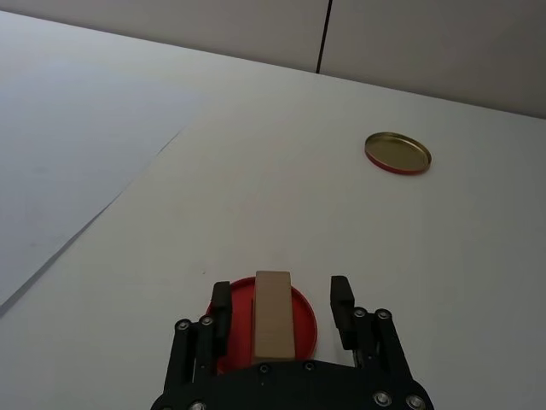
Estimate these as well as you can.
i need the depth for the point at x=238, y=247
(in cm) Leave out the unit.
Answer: 24.5
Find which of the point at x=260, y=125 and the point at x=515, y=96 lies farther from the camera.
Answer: point at x=515, y=96
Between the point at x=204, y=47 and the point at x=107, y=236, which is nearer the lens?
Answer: point at x=107, y=236
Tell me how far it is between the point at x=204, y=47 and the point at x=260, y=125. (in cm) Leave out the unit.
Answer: 20.8
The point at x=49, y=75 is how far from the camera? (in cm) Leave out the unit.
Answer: 39.4
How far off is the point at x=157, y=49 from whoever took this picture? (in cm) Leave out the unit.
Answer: 47.0
